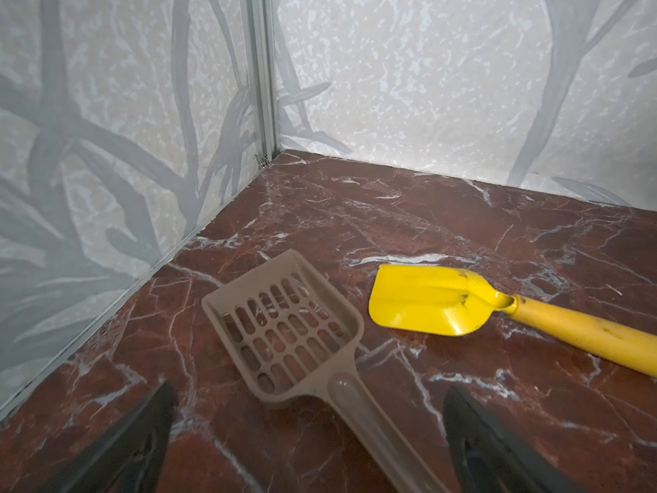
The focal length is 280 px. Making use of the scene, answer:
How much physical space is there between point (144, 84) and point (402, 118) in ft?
1.103

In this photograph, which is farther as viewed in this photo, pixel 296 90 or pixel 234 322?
pixel 296 90

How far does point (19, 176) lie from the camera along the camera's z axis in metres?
0.191

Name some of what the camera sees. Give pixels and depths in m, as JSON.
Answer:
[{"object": "brown scoop", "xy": [282, 332], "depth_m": 0.213}]

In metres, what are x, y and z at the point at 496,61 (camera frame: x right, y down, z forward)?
(0.205, -0.213, 0.356)

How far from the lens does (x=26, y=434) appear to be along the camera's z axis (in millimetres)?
155

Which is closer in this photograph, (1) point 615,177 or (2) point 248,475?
(2) point 248,475

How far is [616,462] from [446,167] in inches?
14.05

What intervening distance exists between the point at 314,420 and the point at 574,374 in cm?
18.3

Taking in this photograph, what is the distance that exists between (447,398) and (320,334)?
12.9 centimetres

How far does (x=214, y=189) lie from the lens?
404mm

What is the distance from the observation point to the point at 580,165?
39.1cm

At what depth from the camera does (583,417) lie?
18.5 centimetres

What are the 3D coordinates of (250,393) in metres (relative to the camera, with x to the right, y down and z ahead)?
(-0.052, 0.091, 0.180)

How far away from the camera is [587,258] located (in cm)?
29.3

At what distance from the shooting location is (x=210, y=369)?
0.190 meters

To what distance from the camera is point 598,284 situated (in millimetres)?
269

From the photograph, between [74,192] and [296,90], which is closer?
[74,192]
